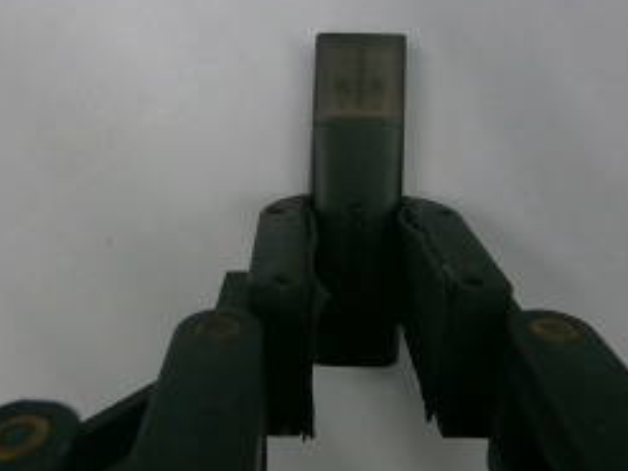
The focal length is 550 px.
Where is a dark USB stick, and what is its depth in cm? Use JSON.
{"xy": [357, 176], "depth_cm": 8.5}
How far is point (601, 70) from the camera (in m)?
0.103
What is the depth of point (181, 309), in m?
0.116
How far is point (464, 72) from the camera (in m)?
0.105
